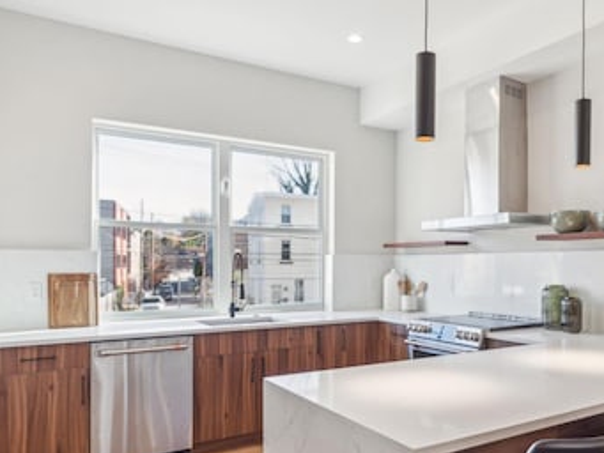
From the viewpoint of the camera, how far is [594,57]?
122 inches

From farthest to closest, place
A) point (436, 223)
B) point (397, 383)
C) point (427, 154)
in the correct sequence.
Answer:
1. point (427, 154)
2. point (436, 223)
3. point (397, 383)

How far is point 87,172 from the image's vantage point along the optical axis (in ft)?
12.8

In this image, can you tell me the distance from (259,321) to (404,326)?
3.57 ft

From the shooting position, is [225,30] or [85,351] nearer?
[85,351]

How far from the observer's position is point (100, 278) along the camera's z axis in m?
3.92

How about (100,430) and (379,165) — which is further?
(379,165)

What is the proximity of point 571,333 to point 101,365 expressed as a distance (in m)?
2.76

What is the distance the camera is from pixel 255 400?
12.0 ft

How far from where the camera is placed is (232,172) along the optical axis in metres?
4.51

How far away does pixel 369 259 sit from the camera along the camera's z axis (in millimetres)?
4872

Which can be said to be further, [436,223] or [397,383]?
[436,223]

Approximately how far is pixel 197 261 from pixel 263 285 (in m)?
0.59

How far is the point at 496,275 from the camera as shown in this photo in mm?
3757

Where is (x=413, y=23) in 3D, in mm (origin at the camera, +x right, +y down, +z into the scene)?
(750, -1323, 3610)

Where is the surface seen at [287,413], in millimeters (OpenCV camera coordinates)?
(-42, 603, 1704)

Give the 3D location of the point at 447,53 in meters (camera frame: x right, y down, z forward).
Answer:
(1.05, -1.23, 3.87)

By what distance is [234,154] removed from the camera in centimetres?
453

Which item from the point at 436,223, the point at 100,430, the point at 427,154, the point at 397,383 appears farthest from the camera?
the point at 427,154

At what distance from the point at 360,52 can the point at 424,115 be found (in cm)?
229

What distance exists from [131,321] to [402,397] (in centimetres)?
282

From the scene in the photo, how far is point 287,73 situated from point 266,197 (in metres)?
1.03

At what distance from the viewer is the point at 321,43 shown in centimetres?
400
